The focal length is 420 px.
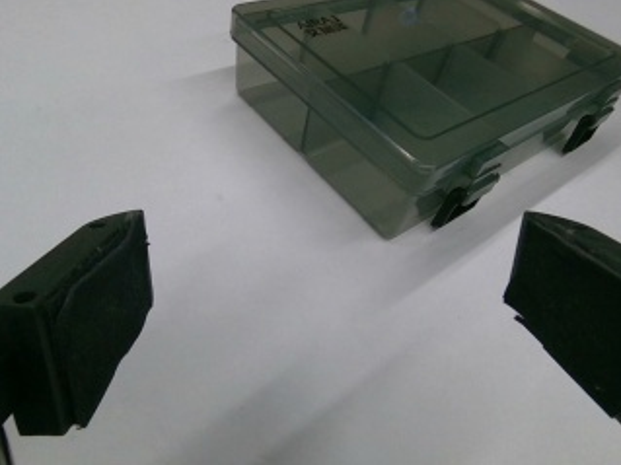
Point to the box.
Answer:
[437, 86]

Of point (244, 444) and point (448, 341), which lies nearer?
point (244, 444)

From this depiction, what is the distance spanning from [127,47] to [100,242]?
21.9 cm

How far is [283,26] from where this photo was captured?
7.92 inches

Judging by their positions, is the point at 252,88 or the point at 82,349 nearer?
the point at 82,349

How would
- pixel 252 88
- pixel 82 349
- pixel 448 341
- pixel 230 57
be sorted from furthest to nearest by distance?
pixel 230 57 → pixel 252 88 → pixel 448 341 → pixel 82 349

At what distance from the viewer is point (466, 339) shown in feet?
0.54

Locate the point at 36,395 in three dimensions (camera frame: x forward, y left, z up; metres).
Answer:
(0.062, 0.041, -0.025)

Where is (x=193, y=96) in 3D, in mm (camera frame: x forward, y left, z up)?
(231, 64, 75)

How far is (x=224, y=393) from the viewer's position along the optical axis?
0.445 feet

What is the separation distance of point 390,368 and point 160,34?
24.4 cm

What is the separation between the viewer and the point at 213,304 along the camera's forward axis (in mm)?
154

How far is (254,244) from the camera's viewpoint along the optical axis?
0.17 meters

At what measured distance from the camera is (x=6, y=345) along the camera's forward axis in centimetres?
6.1

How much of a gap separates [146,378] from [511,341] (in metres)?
0.13

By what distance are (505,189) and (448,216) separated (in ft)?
0.20

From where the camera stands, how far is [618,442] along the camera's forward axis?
147 millimetres

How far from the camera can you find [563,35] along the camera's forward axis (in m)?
0.26
